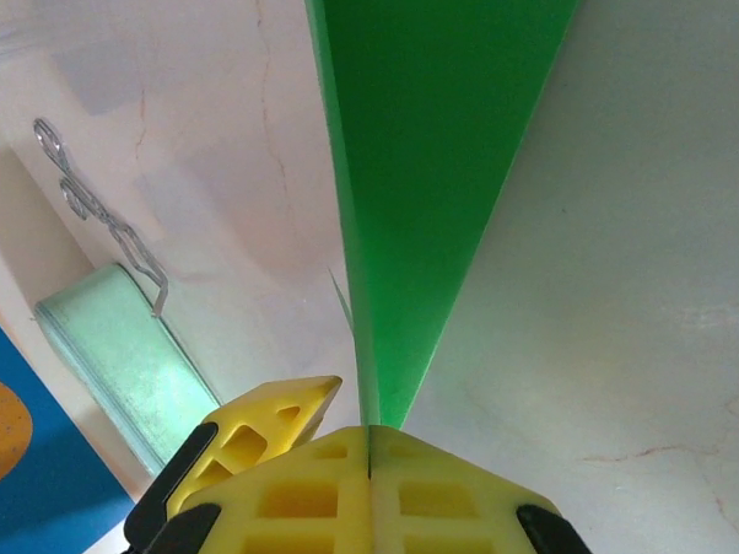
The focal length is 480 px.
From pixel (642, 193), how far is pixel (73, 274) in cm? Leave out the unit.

74.0

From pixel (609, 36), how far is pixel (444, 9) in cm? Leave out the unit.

3.2

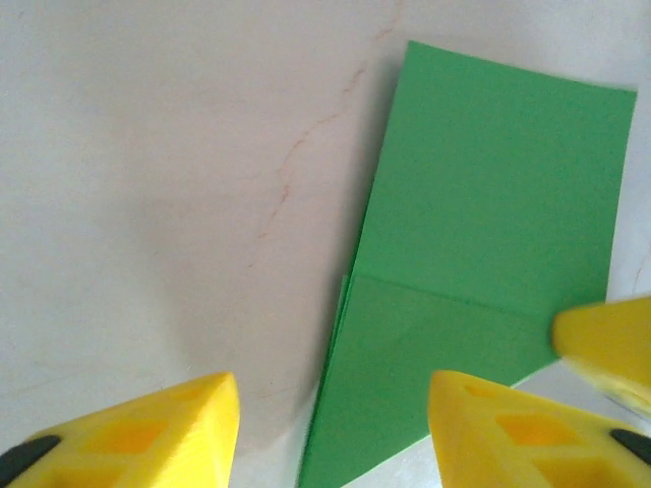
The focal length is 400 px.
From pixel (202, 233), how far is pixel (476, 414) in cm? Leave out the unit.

10.8

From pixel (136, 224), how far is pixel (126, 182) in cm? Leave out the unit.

1.4

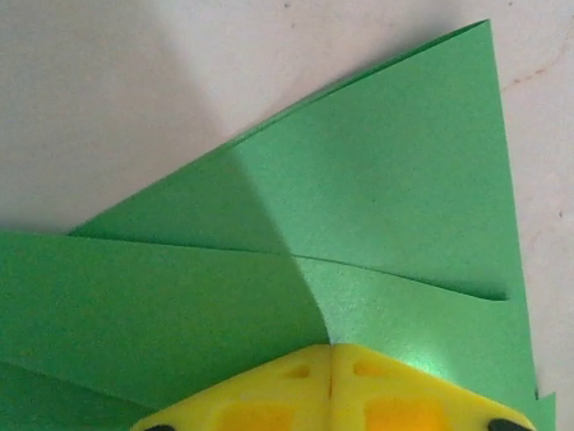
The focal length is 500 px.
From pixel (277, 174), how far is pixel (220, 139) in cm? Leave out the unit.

1.0

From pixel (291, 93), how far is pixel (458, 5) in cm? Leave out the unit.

3.3

